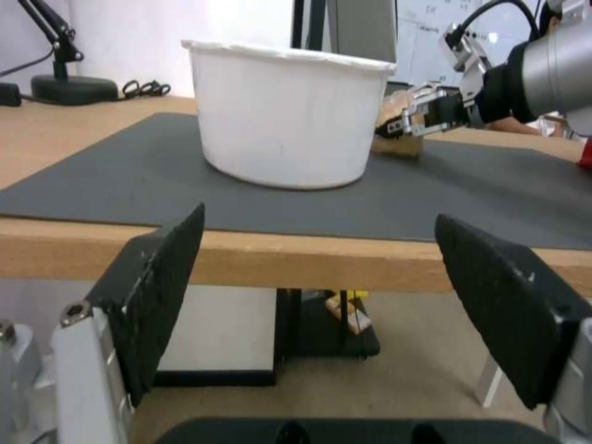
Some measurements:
Operator: What's the depth to point (464, 349)? No need to be exact. Tell me briefly.
Robot: The scene depth at point (464, 349) is 134 cm.
Operator: What depth would a depth sensor at the camera report for point (24, 362)? No need to be exact. Answer in a sentence.
Robot: From where the picture was taken, point (24, 362) is about 7 cm away.
Operator: What depth would a depth sensor at the camera report for point (386, 283)? No need to be exact. Answer in a sentence.
Robot: The distance between the camera and point (386, 283) comes out to 23 cm.
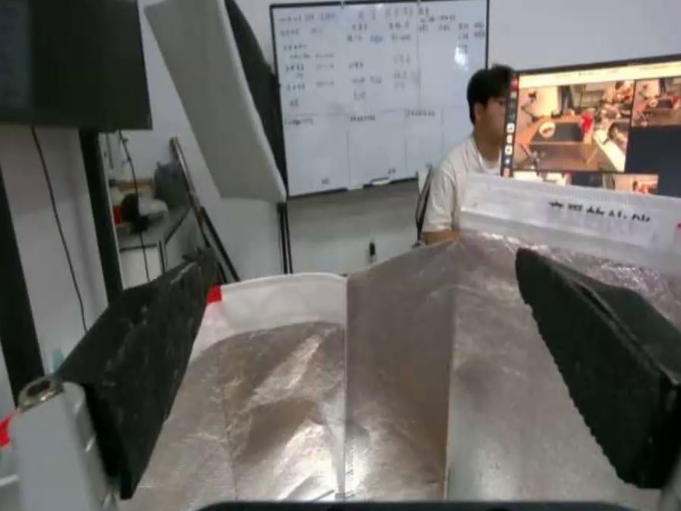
Operator: What's the depth to point (623, 376)? No need to be exact. Tell me briefly.
Robot: The scene depth at point (623, 376) is 8 cm.
Operator: What depth would a depth sensor at the camera report for point (353, 249)? No need to be exact. Answer in a sentence.
Robot: From where the picture was taken, point (353, 249) is about 295 cm away.
Operator: What depth would a depth sensor at the camera report for point (462, 75)? No need to be exact. Answer in a sentence.
Robot: The distance between the camera and point (462, 75) comes out to 270 cm.
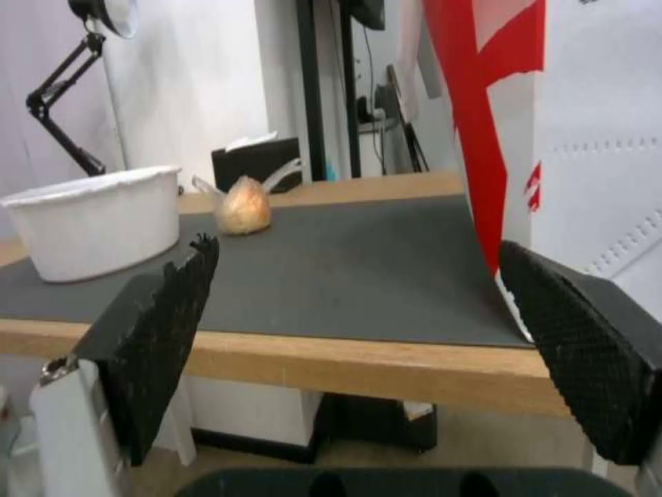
Operator: What's the depth to point (530, 206)? No need to be exact. Tell me briefly.
Robot: The scene depth at point (530, 206) is 23 cm.
Operator: What depth would a depth sensor at the camera report for point (558, 134)? No need to be exact. Answer in a sentence.
Robot: From where the picture was taken, point (558, 134) is about 21 cm away.
Operator: What depth would a depth sensor at the camera report for point (356, 154)? No need to be exact. Answer in a sentence.
Robot: The distance between the camera and point (356, 154) comes out to 161 cm.
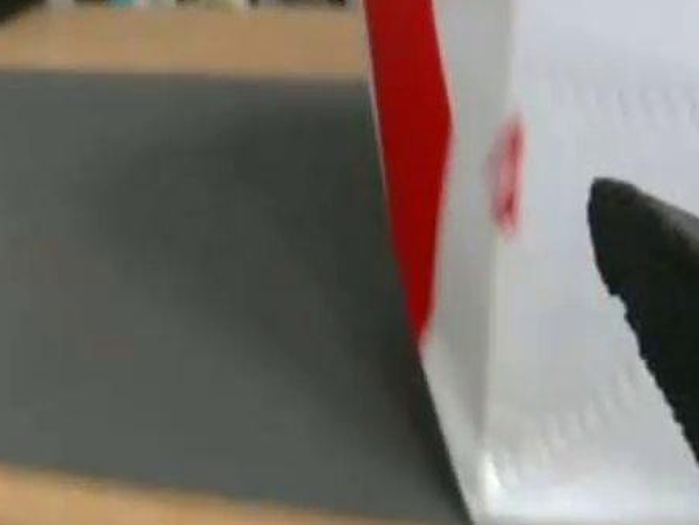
Operator: What's the depth to point (497, 330)? No need to be exact. Tell me briefly.
Robot: The scene depth at point (497, 330) is 24 cm.
Operator: What depth would a depth sensor at the camera report for point (274, 150)? No need to be exact. Answer in a sentence.
Robot: From where the picture was taken, point (274, 150) is about 49 cm away.
Operator: What depth would a depth sensor at the camera report for point (373, 296)? No need to be exact. Answer in a sentence.
Robot: The distance between the camera and point (373, 296) comes out to 36 cm.
